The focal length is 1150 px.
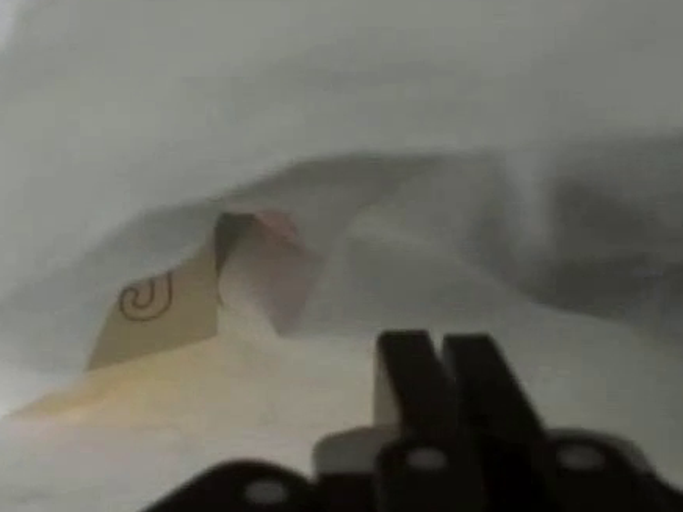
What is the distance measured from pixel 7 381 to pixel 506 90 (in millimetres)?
105

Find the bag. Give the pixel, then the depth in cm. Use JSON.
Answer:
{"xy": [356, 16], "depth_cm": 17.0}

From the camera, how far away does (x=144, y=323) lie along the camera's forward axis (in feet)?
0.693

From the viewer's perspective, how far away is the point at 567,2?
17.3 cm

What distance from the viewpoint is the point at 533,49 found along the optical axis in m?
0.172

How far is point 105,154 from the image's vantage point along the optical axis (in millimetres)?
167

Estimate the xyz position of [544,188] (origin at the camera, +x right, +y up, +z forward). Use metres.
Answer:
(0.031, 0.010, 0.179)

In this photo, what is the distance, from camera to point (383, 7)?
0.171 metres

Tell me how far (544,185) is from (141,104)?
62mm

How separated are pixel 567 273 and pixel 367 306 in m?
0.033

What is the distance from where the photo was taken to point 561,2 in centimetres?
17.3

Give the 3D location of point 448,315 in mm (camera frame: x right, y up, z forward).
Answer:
(17, -10, 190)

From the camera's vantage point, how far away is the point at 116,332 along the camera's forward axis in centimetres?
21.1

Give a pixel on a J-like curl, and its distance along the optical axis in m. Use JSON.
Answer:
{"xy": [149, 306], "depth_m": 0.210}

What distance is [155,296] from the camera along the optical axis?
208 mm
